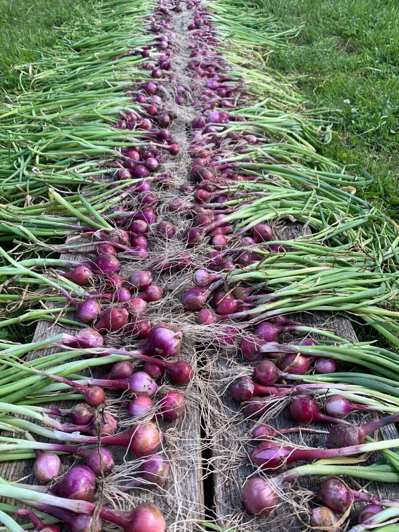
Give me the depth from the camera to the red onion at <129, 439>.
77.5cm

